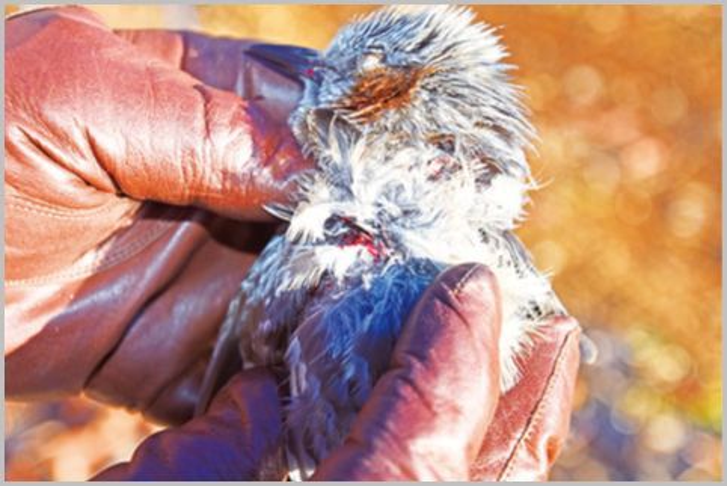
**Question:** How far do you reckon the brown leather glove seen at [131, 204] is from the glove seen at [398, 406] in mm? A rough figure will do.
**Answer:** About 103 millimetres.

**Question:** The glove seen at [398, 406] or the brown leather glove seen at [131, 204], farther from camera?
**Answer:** Looks like the brown leather glove.

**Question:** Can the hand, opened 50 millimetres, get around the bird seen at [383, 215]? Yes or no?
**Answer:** No.

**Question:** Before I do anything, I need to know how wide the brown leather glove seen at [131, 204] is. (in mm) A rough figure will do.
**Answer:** My estimate is 94 millimetres.

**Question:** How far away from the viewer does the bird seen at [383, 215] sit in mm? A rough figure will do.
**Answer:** The depth is 304 millimetres.

